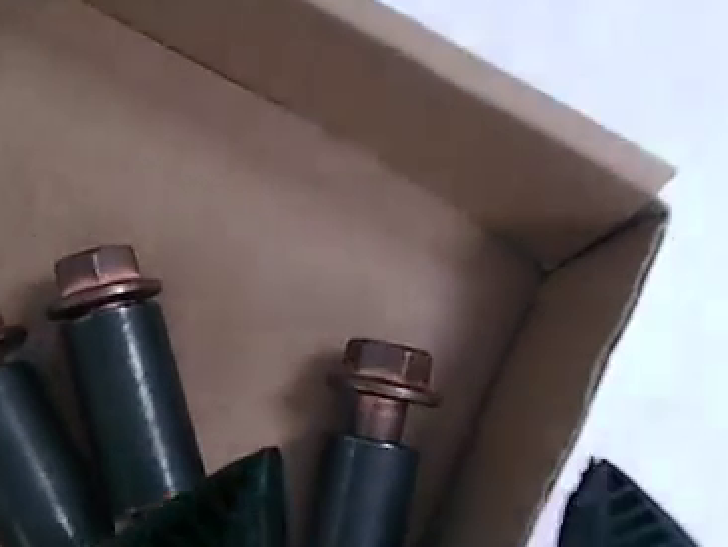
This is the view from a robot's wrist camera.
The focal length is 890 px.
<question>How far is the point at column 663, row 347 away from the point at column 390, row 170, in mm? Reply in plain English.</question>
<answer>Close to 64 mm.</answer>
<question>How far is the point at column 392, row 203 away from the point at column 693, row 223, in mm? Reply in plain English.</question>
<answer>Close to 61 mm.</answer>
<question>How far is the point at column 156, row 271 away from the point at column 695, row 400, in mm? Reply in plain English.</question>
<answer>Close to 107 mm.</answer>
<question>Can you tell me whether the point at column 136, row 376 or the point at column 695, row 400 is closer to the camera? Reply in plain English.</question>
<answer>Pretty sure it's the point at column 136, row 376.</answer>
